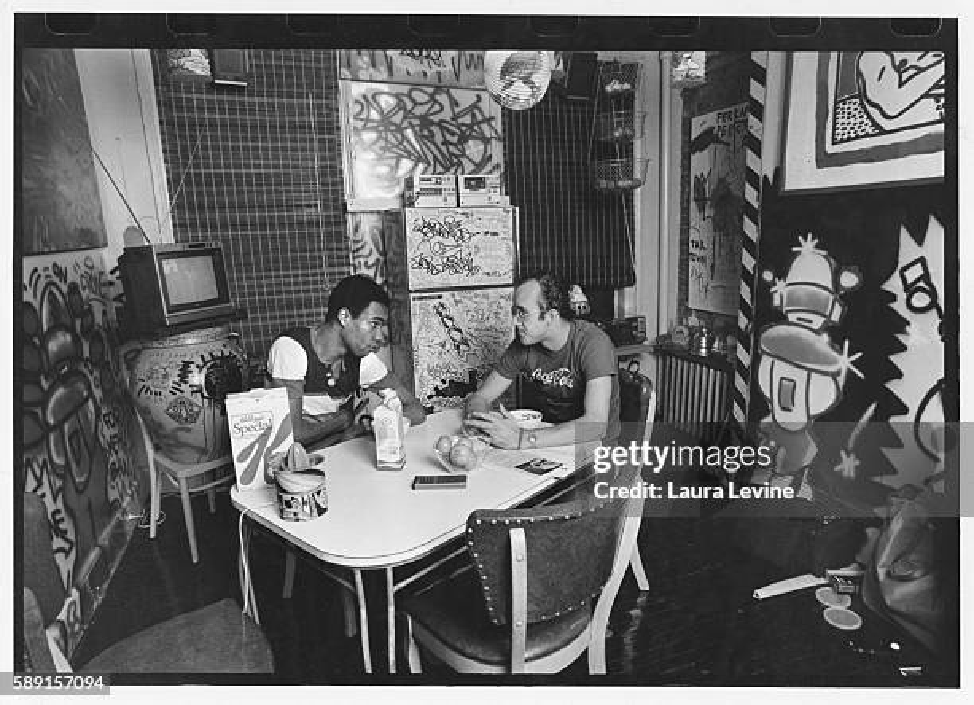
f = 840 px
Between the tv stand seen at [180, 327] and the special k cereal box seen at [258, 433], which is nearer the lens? special k cereal box
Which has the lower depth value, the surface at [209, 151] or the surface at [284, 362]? surface at [284, 362]
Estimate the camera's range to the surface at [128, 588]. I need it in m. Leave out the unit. 2.23
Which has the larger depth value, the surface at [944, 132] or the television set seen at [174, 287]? television set seen at [174, 287]
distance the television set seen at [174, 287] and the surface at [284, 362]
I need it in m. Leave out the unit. 0.67
